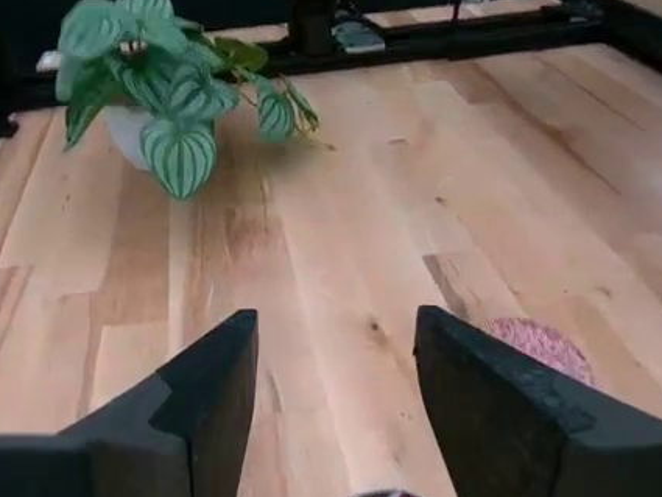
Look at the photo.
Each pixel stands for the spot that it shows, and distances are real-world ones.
[request] What distance separates the point at (130, 61) from the point at (36, 407)? Use a full sentence.
[reply] The Euclidean distance from the point at (130, 61) to the point at (36, 407) measures 9.7 inches.
[request] Report the point-to-point distance between the point at (345, 452) and the point at (553, 206). Use a full sentence.
[reply] The point at (345, 452) and the point at (553, 206) sit about 10.3 inches from each other.
[request] Give the range difference of the point at (130, 61) relative to the point at (345, 452). Use a full sentence.
[reply] Relative to the point at (345, 452), the point at (130, 61) is further back by 4.1 inches.
[request] From the camera's point of view, which is nearer: the point at (106, 148) or the point at (36, 407)? Use a full sentence.
[reply] Between the point at (36, 407) and the point at (106, 148), the nearer to the camera turns out to be the point at (36, 407).
[request] Determine whether the point at (463, 237) is positioned farther from the camera than the point at (396, 432).
[reply] Yes.
[request] Measure how far the point at (106, 148) and the point at (463, 237) are from each other. Reply in plain English.
[reply] Straight-line distance, the point at (106, 148) to the point at (463, 237): 13.7 inches.
[request] In this picture, how far from the camera is the point at (553, 206)? Use a full sentence.
[reply] The range from the camera to the point at (553, 206) is 16.1 inches.
